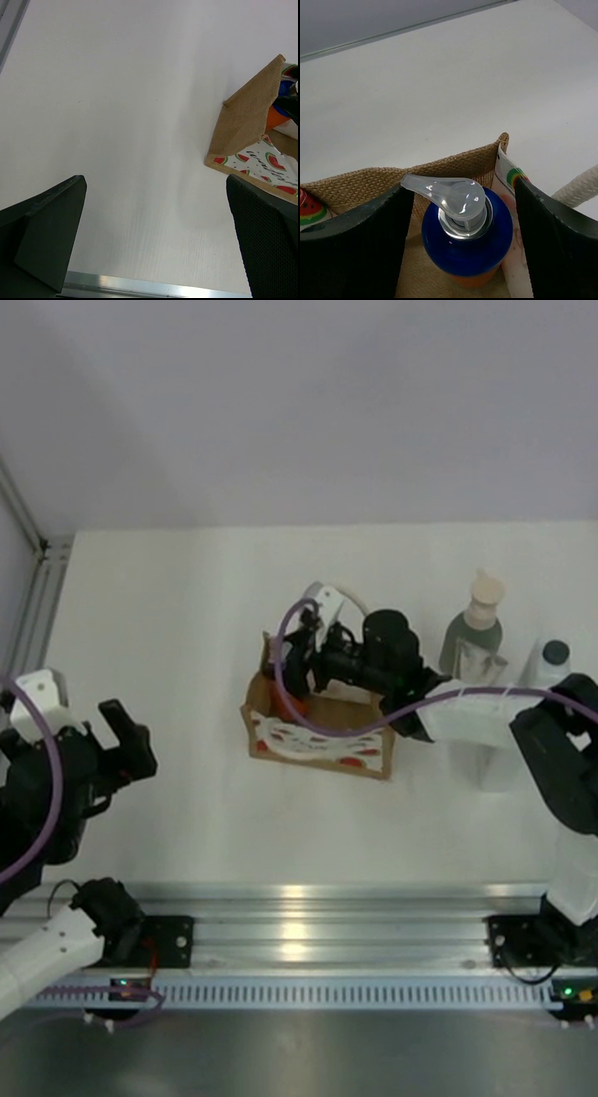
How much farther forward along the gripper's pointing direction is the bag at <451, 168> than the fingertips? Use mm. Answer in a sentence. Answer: The forward offset of the bag at <451, 168> from the gripper's fingertips along the gripper's axis is 13 mm.
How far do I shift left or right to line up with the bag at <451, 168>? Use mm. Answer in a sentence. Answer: Relative to the jaws, the side-to-side position of the bag at <451, 168> is 8 mm to the left.
